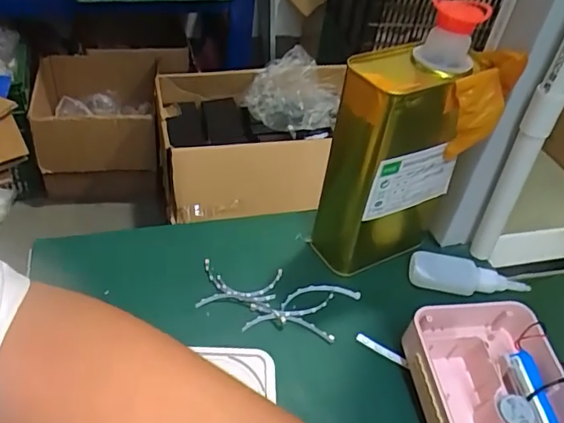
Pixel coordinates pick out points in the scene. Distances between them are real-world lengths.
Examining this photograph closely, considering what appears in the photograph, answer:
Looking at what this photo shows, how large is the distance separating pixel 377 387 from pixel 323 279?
107mm

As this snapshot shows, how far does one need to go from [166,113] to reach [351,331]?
95.8 centimetres

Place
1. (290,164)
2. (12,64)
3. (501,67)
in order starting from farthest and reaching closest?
(12,64)
(290,164)
(501,67)

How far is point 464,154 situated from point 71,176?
1261mm

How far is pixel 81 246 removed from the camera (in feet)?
1.699

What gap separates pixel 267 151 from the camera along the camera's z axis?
49.87 inches

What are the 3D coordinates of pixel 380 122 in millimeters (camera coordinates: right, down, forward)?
(74, -68, 396)

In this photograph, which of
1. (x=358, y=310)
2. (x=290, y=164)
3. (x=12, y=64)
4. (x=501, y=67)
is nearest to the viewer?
(x=501, y=67)

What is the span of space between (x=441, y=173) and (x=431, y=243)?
0.340 ft

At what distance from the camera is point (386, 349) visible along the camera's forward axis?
445 millimetres

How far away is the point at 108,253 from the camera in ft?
1.718

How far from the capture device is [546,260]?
688mm

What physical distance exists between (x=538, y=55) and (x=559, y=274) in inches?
12.99

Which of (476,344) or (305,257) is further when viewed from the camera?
(305,257)

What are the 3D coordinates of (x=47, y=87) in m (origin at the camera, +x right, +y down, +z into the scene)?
(-0.714, -0.377, 1.516)

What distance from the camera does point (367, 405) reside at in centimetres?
42.2

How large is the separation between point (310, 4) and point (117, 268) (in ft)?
5.132

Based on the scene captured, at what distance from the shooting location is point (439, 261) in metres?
0.504

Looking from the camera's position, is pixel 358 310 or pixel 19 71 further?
pixel 19 71

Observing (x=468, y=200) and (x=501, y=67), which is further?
(x=468, y=200)

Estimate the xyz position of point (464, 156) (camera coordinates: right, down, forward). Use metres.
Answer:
(0.161, -0.049, 0.469)

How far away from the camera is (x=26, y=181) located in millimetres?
1471

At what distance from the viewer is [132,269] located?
1.734ft
